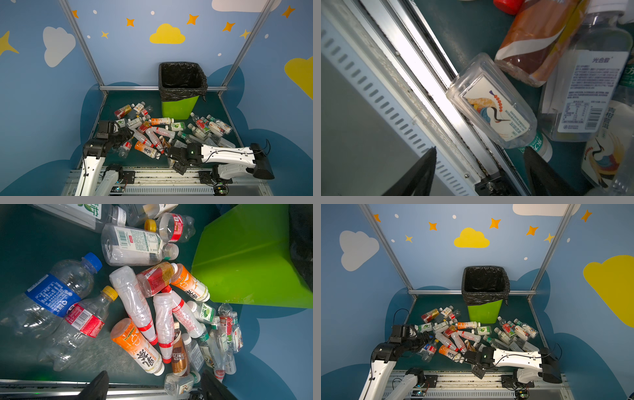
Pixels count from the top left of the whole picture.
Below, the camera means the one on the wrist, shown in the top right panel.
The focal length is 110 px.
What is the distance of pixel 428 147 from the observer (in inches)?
7.75

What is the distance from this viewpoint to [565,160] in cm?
21.0

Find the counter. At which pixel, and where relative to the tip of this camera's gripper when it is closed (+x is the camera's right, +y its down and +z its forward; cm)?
(469,30), offset (-1.0, -12.4, 5.2)

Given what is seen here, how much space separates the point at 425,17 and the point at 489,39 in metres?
0.088

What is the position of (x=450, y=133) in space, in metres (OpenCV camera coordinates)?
(-0.048, 0.070, 0.190)

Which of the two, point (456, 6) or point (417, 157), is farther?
point (417, 157)

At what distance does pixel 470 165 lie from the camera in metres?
0.210

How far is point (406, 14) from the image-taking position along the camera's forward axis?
0.139 m

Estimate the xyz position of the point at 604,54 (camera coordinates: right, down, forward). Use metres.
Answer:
(0.130, -0.034, 0.113)

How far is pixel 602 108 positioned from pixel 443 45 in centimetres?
21.0

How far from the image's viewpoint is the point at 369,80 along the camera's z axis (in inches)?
6.32

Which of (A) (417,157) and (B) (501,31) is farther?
(A) (417,157)

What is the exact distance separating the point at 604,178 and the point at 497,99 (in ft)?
0.642

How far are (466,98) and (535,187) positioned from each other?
83 millimetres

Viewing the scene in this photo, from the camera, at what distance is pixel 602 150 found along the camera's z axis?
15.8 centimetres

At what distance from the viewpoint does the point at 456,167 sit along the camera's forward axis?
8.26 inches

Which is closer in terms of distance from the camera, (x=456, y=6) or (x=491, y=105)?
(x=491, y=105)

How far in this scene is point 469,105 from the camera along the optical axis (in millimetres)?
110
